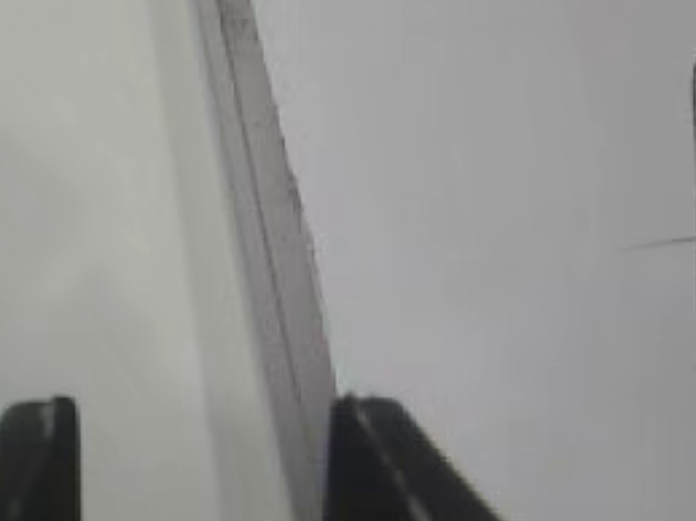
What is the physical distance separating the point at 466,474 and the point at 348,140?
0.111 metres

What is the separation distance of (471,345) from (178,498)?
8.9 centimetres

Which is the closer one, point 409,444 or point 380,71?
point 409,444

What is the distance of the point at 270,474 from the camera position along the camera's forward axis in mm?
347

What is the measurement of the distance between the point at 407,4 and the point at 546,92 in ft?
0.186

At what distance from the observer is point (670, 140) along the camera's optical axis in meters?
0.406

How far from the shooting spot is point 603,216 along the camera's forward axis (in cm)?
39.1

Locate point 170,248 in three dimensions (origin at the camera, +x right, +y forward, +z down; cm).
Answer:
(-5.2, 38.5, -0.3)

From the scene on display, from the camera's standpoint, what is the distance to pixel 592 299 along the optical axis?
375 millimetres

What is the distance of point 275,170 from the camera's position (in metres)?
0.399

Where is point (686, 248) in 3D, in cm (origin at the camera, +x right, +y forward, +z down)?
(9.3, 38.6, -0.4)

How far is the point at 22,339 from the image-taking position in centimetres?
36.7

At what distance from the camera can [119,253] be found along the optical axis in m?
0.383

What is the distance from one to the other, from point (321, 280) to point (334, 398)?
0.037 metres

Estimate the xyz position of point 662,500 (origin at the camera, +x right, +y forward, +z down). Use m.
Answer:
(0.076, 0.344, 0.058)

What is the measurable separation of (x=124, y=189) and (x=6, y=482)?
304mm

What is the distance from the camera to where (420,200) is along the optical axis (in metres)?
0.393

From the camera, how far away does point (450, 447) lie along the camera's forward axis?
350 mm

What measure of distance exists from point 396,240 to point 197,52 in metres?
0.098

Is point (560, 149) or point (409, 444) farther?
point (560, 149)
